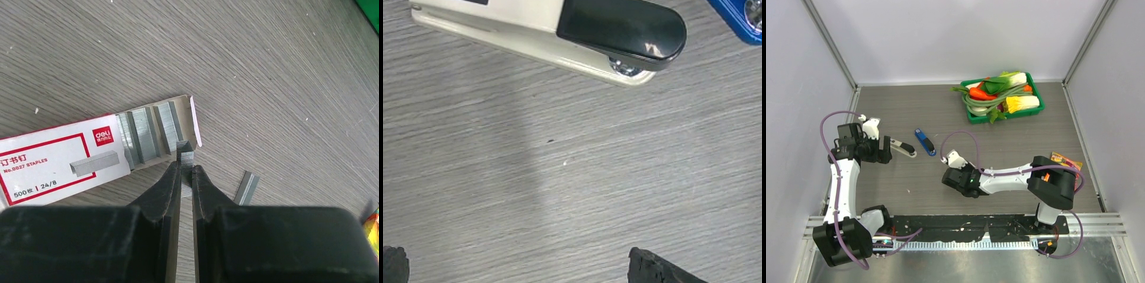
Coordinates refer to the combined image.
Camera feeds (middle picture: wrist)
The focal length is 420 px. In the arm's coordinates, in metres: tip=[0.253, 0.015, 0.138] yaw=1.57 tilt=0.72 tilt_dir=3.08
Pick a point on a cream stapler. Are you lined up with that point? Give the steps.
Cream stapler: at (545, 20)
Going straight down, the gripper lands at: (506, 202)
Offset right in the image ≈ 0.018 m
Offset up in the image ≈ 0.100 m
Image right, in the arm's axes = (cos(yaw), sin(yaw)) = (cos(1.57), sin(1.57)) = (0.001, 1.000)
Image up, in the arm's axes = (-sin(yaw), cos(yaw)) = (-1.000, 0.001)
Move = offset right * image right + offset up * image up = 0.018 * (0.001, 1.000) + 0.100 * (-1.000, 0.001) = (-0.100, 0.018) m
Goal = tip + move = (0.253, 0.015) + (-0.100, 0.018) = (0.153, 0.033) m
Length of the move = sqrt((-0.100)^2 + 0.018^2) = 0.102 m
Lined up (within 0.02 m)? 0.102 >= 0.02, so no
